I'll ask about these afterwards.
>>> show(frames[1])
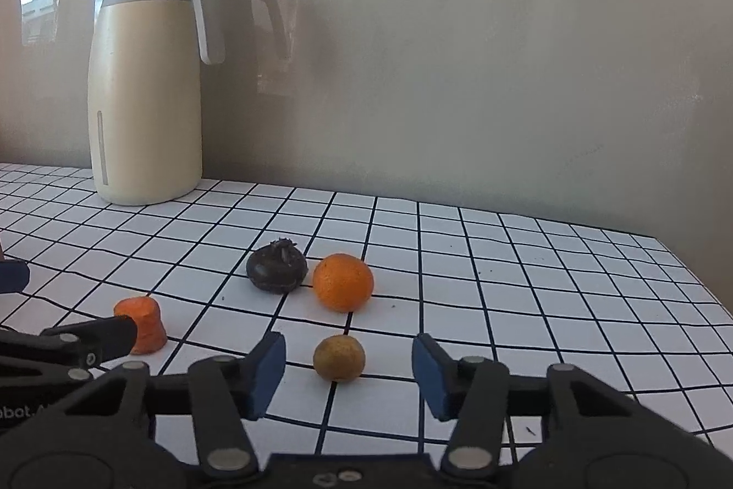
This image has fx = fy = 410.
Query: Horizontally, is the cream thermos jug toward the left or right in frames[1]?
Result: Left
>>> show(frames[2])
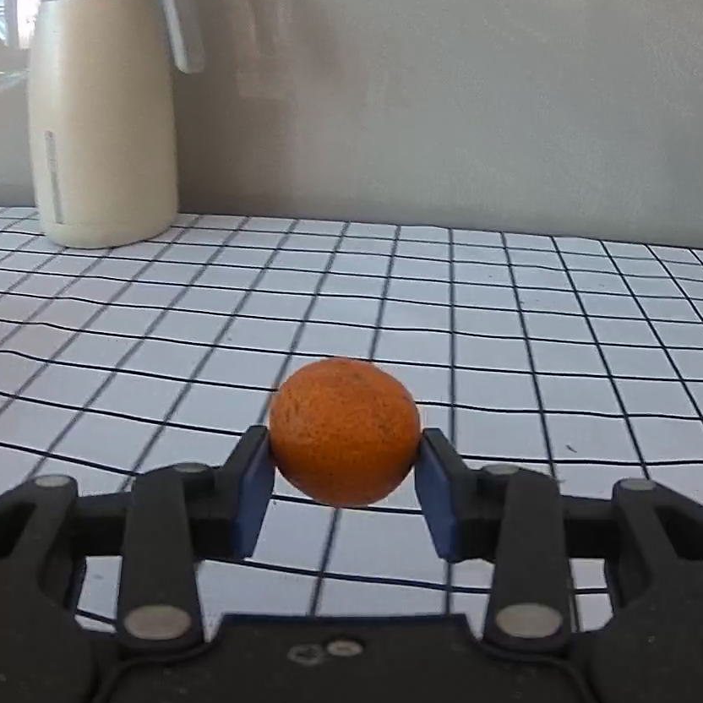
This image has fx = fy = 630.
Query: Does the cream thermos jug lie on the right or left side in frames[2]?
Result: Left
